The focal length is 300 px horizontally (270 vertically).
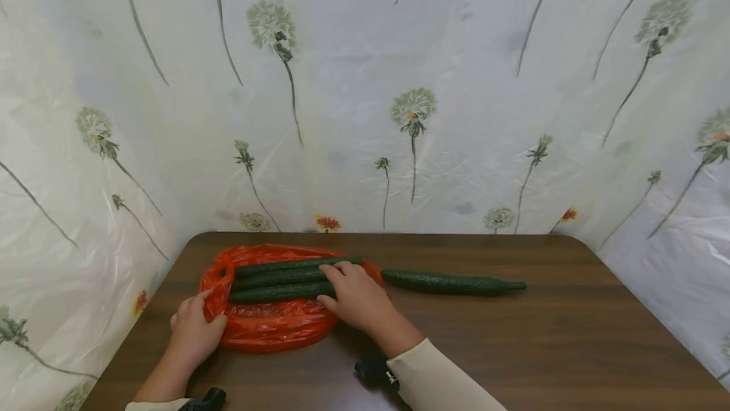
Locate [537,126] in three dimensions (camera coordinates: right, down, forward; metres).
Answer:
(0.334, -0.171, 0.610)

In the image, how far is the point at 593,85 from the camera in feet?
1.84

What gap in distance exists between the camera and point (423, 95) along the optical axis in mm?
556

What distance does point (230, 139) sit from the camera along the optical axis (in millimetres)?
575

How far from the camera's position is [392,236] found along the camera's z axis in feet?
2.60

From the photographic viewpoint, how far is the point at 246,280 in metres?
0.61

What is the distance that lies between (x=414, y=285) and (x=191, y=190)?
52.8 centimetres

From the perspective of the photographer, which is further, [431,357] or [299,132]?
[299,132]

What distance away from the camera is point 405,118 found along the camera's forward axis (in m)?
0.59

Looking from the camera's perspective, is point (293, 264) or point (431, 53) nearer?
point (431, 53)

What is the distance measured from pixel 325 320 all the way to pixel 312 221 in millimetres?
282

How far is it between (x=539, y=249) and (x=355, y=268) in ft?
1.66

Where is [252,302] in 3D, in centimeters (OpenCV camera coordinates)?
(-22.2, 21.3, 57.9)

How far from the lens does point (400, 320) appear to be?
458 millimetres

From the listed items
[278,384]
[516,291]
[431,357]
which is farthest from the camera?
[516,291]

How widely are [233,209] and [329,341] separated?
1.292 ft

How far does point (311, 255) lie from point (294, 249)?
1.81 inches

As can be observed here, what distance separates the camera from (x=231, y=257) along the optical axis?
2.036 ft

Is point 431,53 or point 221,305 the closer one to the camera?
point 431,53

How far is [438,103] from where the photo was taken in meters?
0.57

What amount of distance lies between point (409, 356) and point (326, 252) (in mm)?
324

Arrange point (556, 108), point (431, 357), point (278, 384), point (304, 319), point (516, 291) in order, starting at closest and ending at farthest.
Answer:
point (431, 357)
point (278, 384)
point (304, 319)
point (556, 108)
point (516, 291)

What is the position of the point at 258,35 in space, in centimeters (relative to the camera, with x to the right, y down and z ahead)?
(-17.0, -30.0, 46.4)
